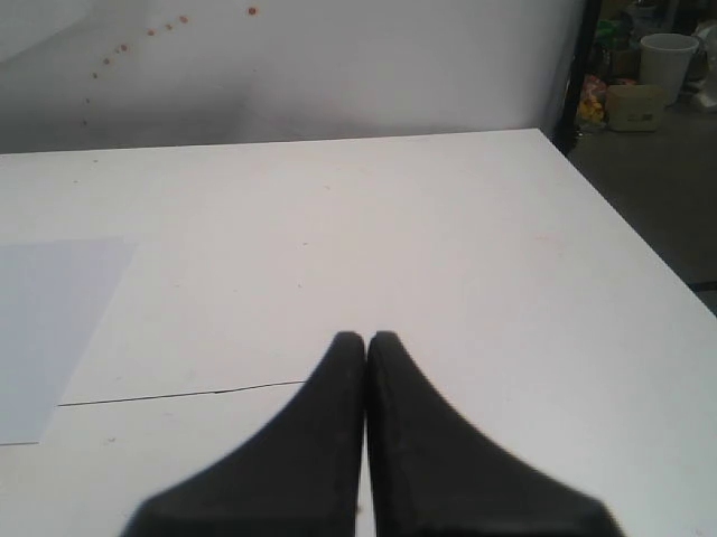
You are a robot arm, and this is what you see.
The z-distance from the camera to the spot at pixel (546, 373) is 35.9 centimeters.
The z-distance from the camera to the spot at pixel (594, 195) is 55.9 centimeters.
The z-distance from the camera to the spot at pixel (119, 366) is 36.8 centimeters.
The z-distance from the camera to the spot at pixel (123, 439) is 32.1 centimeters.
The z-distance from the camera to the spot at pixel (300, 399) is 8.6 centimeters.
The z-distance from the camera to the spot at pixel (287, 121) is 73.5 centimeters.
